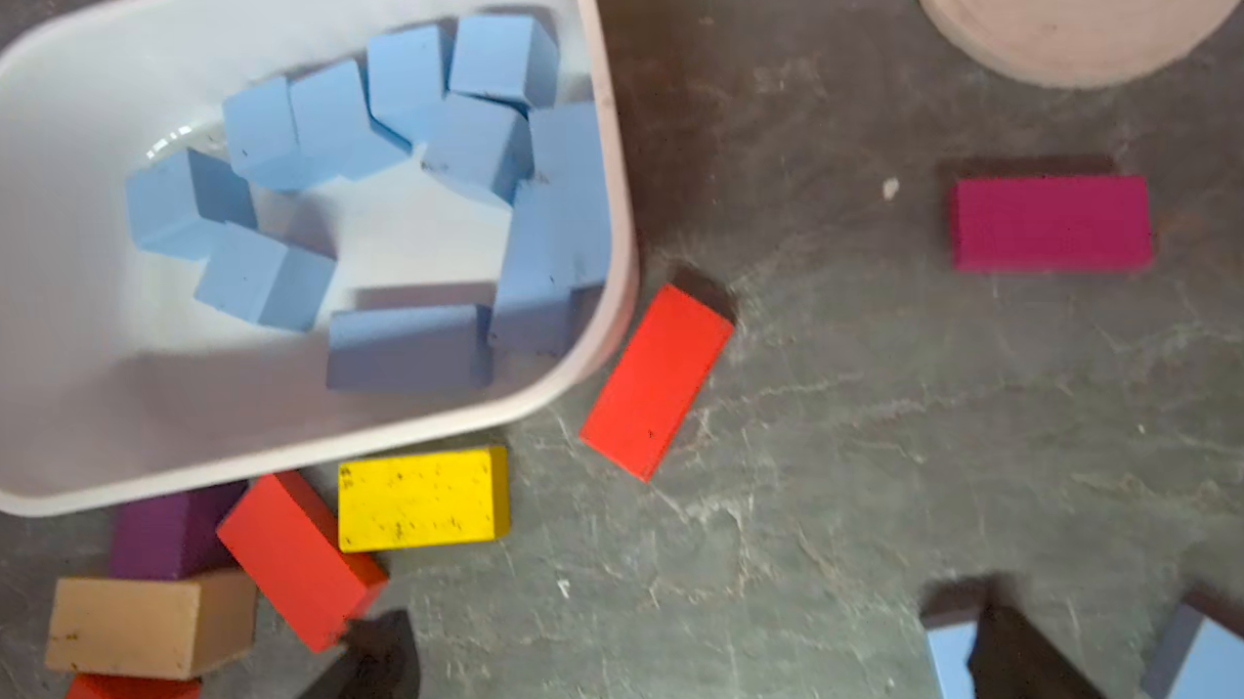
Of the pink block at (1057, 223) and the small blue block at (264, 279), how many sit further right in the photo than the small blue block at (264, 279): none or one?

one

Was the camera aimed too far left to have the pale blue building block at (1213, 680) centred?

yes

Picture this frame reflected across its vertical center line. On which side of the small blue block at (264, 279), right or left, does the pink block at (1057, 223) land?

left

From the middle of the image, which direction, right or left, should a sideways sweep go so that it reaches the border having never met the pale blue building block at (1213, 680)?

left

